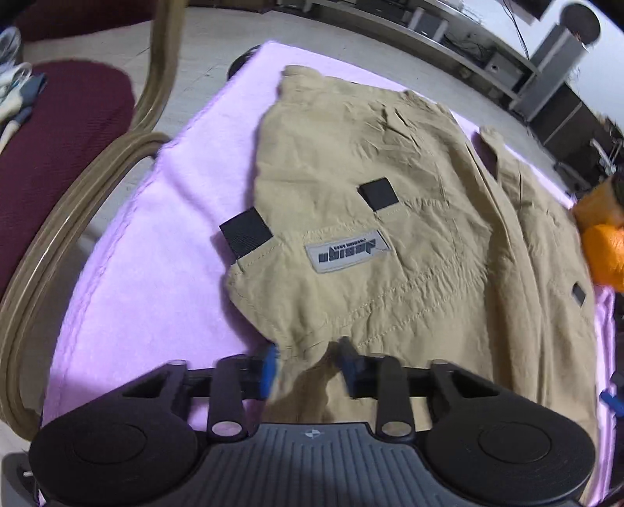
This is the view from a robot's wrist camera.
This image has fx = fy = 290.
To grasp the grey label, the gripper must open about 1.9 cm.
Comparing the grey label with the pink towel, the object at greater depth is the grey label.
